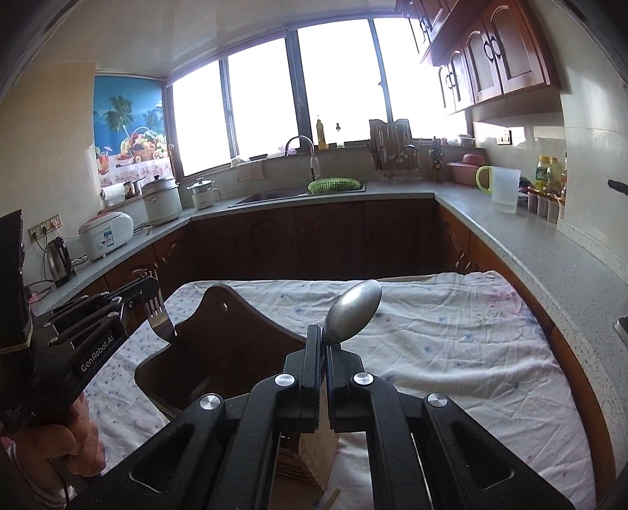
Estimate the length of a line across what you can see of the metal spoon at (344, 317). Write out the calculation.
Real size ≈ 4.0 cm
Opposite edges: (322, 340), (379, 283)
Size in pixels = √((379 - 322)² + (340 - 283)²) = 81 px
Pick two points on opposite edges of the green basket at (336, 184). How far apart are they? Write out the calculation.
Real size ≈ 29.8 cm
Opposite edges: (308, 187), (361, 183)
Size in pixels = √((361 - 308)² + (187 - 183)²) = 53 px
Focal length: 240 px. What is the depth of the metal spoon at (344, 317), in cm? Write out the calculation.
Depth = focal length · real size / size in pixels = 240 · 4.0 / 81 = 11.9 cm
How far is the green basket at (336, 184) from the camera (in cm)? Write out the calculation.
Depth = focal length · real size / size in pixels = 240 · 29.8 / 53 = 134.9 cm
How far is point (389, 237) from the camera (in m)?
1.19
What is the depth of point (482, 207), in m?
0.72
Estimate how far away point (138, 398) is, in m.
0.25
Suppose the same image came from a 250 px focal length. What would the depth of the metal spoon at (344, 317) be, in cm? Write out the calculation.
Depth = focal length · real size / size in pixels = 250 · 4.0 / 81 = 12.3 cm
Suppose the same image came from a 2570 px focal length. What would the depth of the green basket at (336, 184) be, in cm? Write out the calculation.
Depth = focal length · real size / size in pixels = 2570 · 29.8 / 53 = 1445.0 cm
